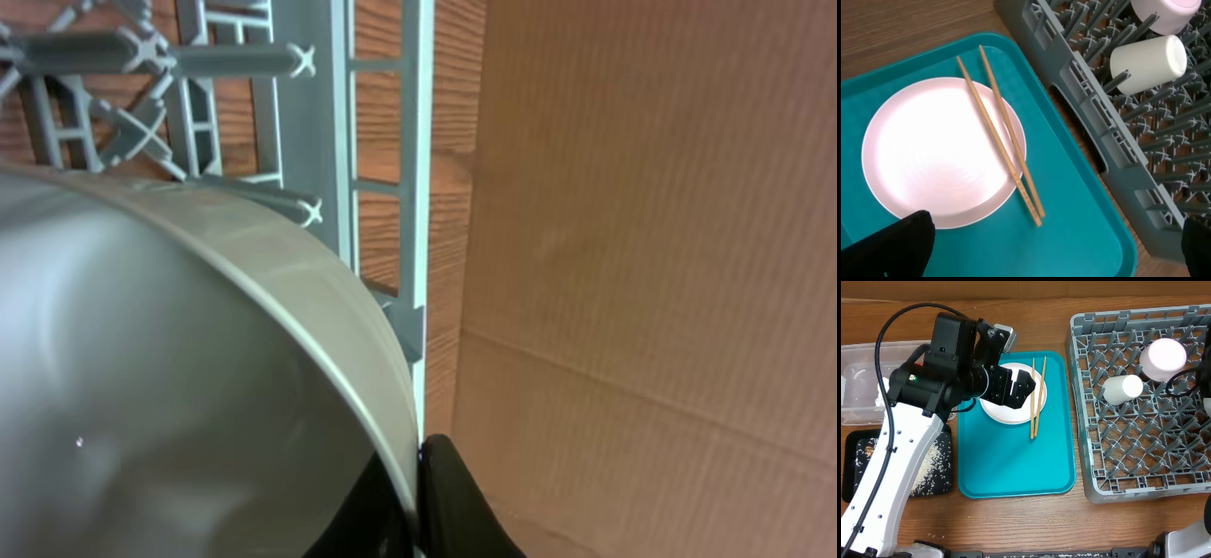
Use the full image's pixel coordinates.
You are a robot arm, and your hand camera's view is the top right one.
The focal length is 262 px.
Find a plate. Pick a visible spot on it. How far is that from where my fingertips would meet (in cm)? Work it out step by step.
Where the fingertips would meet: pixel (1056, 225), depth ≈ 9.5 cm
Plate: pixel (930, 157), depth ≈ 32.1 cm
Forward = object depth − fingertip depth = 32.1 − 9.5 = 22.6 cm
Right of the fingertips ≈ -15.8 cm
Down from the fingertips ≈ -0.4 cm
Straight-line distance = √(forward² + right² + down²) = √(22.6² + (-15.8)² + (-0.4)²) = 27.6 cm
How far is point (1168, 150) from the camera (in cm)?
44.0
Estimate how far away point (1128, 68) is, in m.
0.361
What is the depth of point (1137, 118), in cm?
41.8
